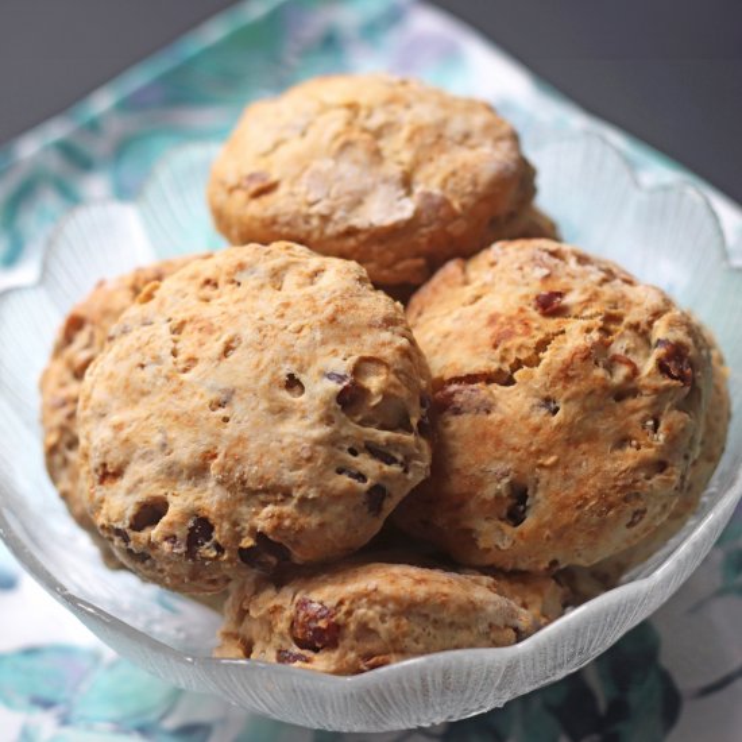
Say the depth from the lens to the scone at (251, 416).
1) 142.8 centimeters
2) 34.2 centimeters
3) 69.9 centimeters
2)
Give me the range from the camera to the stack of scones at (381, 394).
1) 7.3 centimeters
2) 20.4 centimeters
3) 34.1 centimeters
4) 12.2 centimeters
3)
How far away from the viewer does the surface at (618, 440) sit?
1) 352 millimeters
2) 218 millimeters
1)
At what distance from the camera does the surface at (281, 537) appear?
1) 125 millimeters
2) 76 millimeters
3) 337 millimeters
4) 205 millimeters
3)
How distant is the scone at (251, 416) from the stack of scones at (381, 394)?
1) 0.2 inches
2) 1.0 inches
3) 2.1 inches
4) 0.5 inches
2)
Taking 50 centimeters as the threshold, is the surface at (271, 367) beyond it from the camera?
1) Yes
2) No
2)
